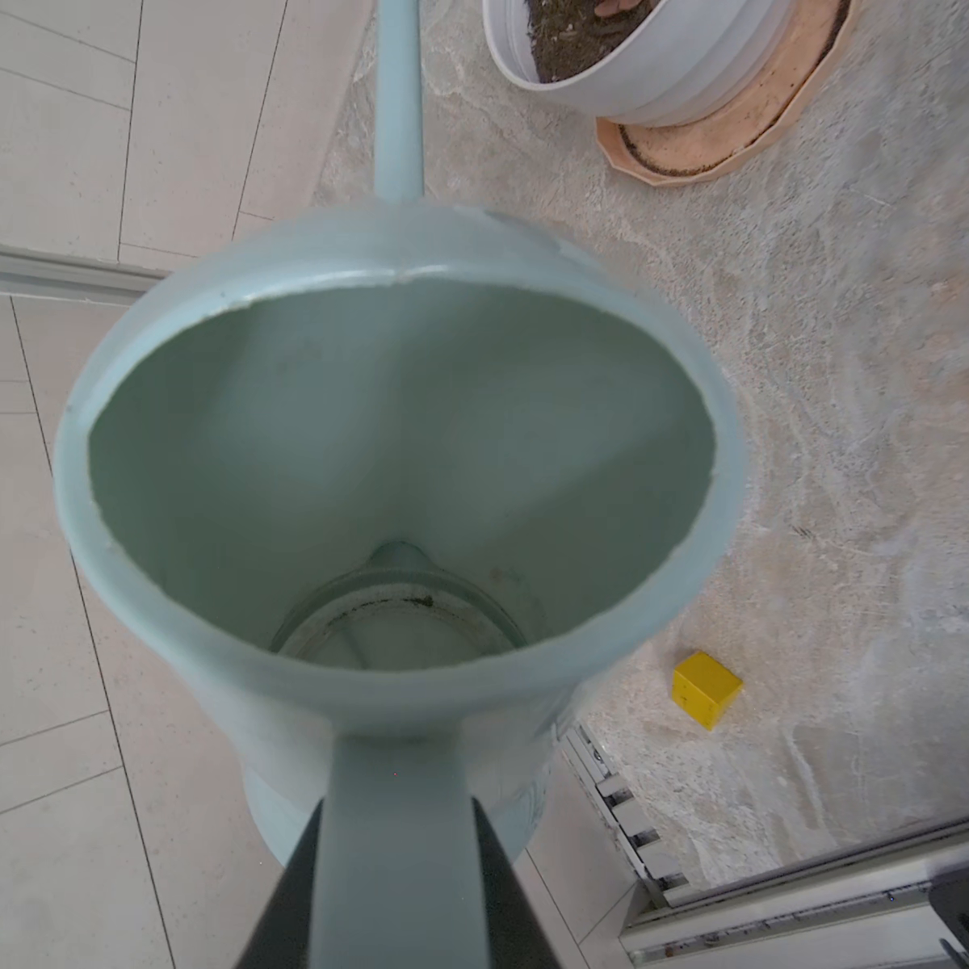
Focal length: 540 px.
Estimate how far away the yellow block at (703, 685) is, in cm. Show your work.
Actual size ~ 3.5 cm
Edges: (684, 710), (720, 664)
Size in the image = sqrt((720 - 684)**2 + (710 - 664)**2) = 58 px
Distance from the camera = focal length * actual size / size in the image = 540 * 3.5 / 58 = 32.6 cm
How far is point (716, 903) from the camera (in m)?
0.357
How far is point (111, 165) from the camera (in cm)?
51.8
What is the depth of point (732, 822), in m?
0.343
